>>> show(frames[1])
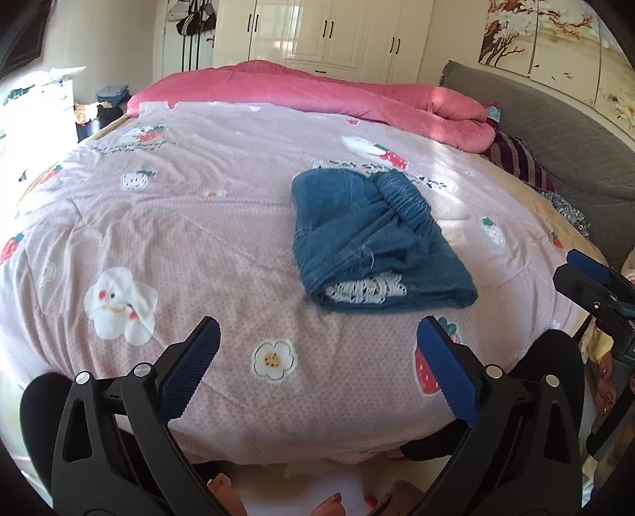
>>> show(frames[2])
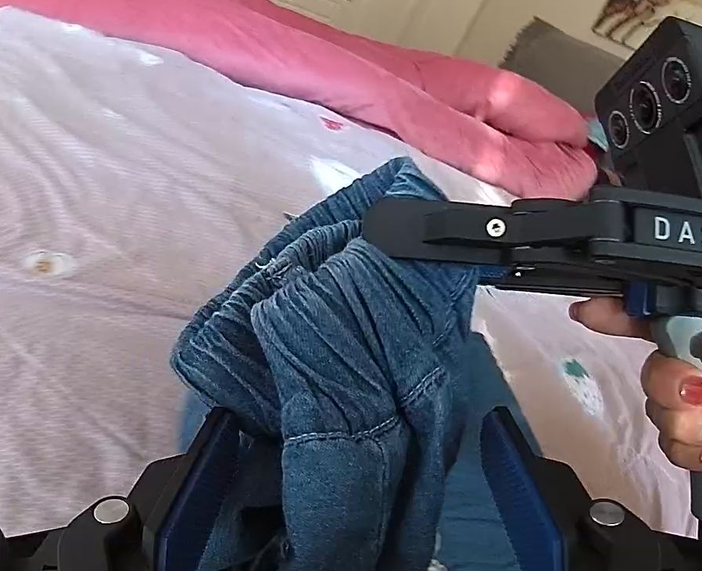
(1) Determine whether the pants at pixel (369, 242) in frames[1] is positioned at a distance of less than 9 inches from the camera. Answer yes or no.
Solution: yes
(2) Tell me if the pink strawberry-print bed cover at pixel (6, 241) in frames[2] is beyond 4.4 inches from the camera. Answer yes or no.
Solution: yes
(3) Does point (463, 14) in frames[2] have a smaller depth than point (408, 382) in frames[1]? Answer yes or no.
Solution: no
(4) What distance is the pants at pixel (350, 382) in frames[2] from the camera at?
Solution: 4.6 inches
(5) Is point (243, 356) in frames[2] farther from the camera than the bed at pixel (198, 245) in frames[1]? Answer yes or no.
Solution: no
